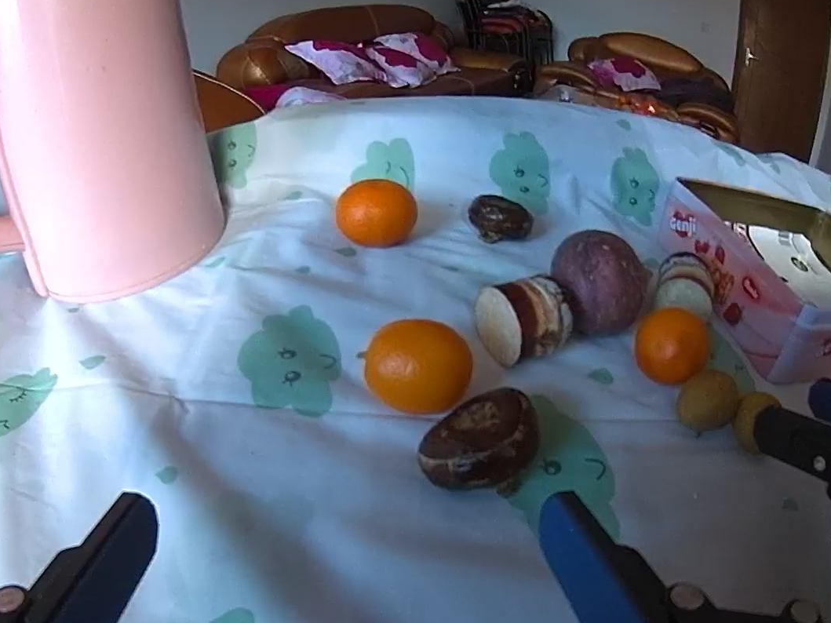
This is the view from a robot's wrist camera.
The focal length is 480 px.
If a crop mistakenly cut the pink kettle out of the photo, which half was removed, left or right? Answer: left
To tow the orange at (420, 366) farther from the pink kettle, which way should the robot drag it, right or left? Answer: right
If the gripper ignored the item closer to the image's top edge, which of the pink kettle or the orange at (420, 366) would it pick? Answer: the orange
